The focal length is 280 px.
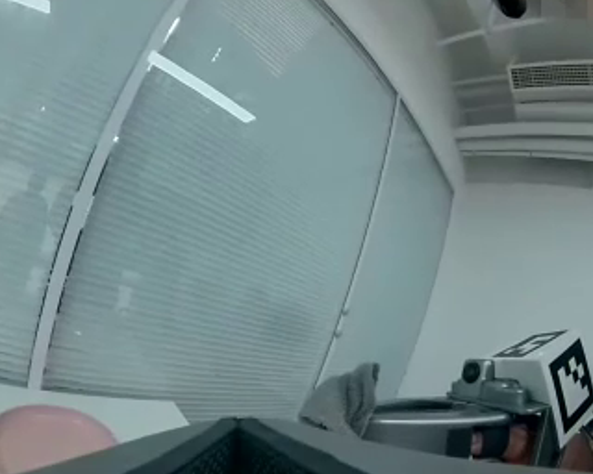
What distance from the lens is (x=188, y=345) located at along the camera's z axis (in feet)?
2.373

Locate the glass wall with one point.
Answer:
[10,147]

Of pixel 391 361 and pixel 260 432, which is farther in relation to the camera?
pixel 391 361

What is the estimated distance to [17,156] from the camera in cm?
41.6

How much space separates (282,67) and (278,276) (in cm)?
72.5

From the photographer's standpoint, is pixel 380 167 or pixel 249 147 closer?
pixel 249 147

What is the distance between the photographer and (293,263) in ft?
3.274

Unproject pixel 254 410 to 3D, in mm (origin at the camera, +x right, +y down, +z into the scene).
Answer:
(-135, 647, 915)

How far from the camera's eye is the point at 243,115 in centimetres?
82.9

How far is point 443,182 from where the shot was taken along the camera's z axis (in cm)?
200.5

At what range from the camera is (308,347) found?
1.093 m

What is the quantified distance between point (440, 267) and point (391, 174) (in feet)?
3.341

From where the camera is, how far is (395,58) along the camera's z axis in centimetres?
147.8

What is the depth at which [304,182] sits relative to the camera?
1016 millimetres

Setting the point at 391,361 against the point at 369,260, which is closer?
the point at 369,260

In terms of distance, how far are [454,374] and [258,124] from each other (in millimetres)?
1992

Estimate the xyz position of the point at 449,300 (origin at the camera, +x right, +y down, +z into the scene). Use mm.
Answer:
(1136, 431, 1981)

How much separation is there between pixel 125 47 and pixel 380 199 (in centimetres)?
118.2
